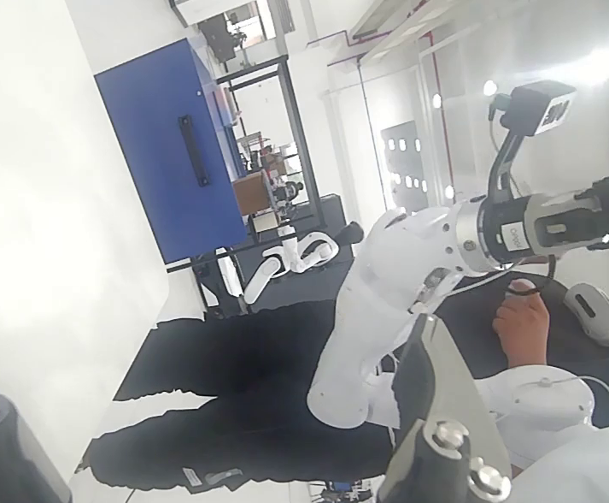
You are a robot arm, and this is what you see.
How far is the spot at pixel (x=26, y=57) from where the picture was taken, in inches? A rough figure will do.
17in from the camera.
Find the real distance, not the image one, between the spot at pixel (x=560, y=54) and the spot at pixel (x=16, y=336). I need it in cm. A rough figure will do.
That's roughly 692cm.
